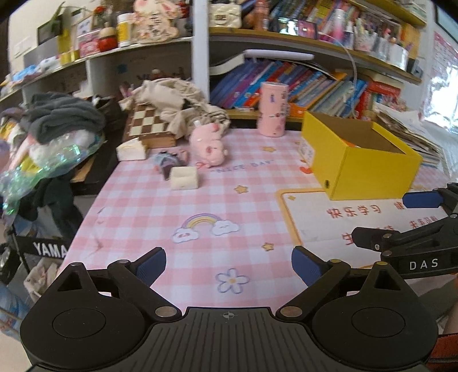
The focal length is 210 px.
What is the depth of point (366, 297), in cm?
5.9
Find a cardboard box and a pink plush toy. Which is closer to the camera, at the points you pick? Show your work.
Cardboard box: at (355, 158), depth ≈ 32.9 cm
Pink plush toy: at (205, 142), depth ≈ 45.3 cm
Depths: 32.9 < 45.3
Answer: cardboard box
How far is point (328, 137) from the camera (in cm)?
38.3
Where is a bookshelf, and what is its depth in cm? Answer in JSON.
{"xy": [258, 35], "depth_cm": 51.8}
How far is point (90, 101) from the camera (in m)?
0.498
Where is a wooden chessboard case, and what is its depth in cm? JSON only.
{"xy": [145, 126], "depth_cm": 52.8}
